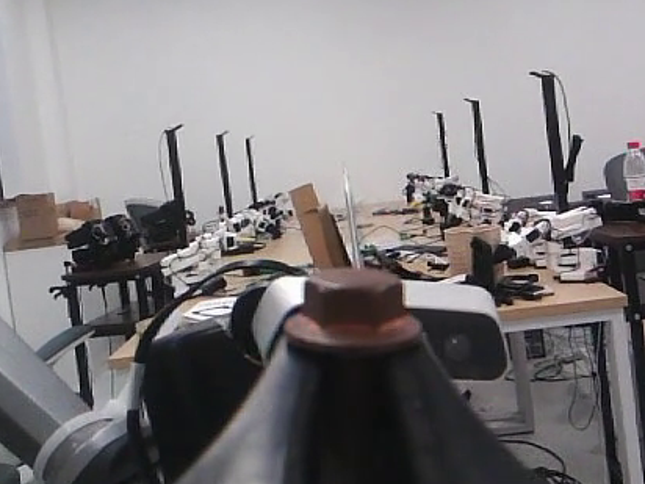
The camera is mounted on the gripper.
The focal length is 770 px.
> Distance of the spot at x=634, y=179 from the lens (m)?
~2.20 m.
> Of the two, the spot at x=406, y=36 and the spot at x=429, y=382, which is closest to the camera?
The spot at x=429, y=382.
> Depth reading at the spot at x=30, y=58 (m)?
~5.10 m.
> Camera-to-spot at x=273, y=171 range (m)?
~5.09 m.
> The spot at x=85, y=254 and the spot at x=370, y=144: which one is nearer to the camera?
The spot at x=85, y=254.
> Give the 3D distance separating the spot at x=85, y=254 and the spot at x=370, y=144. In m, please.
~2.56 m.
